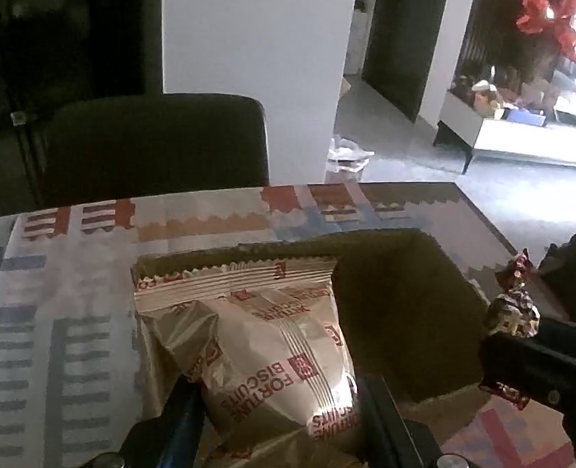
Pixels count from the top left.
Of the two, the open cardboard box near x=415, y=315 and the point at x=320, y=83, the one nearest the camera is the open cardboard box near x=415, y=315.
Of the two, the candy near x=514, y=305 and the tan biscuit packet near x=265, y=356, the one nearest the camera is the tan biscuit packet.
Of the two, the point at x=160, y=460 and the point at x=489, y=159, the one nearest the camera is the point at x=160, y=460.
